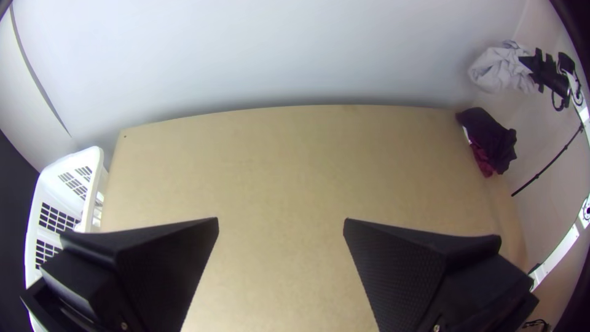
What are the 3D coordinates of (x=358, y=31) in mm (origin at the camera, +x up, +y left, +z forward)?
(361, -205, 440)

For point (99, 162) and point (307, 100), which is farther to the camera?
point (307, 100)

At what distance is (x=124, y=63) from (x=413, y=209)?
2.538 feet

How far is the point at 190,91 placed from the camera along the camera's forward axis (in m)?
0.524

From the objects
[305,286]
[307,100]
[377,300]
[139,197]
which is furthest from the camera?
[307,100]

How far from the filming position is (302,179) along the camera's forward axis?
1.285ft

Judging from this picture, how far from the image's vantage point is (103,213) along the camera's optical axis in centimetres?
31.5

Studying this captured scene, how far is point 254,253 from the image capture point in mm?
315

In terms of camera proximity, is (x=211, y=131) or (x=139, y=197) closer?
(x=139, y=197)

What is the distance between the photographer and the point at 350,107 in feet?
1.693

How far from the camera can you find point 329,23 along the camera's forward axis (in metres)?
0.420

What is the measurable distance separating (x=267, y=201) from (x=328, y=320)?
0.744 ft

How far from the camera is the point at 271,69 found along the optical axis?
0.518 meters

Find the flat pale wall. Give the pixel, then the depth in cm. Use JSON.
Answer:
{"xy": [276, 48], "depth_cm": 46.7}

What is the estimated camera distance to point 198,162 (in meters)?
0.395

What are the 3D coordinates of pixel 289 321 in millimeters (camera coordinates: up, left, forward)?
(-228, -14, 261)

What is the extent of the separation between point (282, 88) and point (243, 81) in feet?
0.371

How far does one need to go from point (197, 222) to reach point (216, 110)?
1.878ft
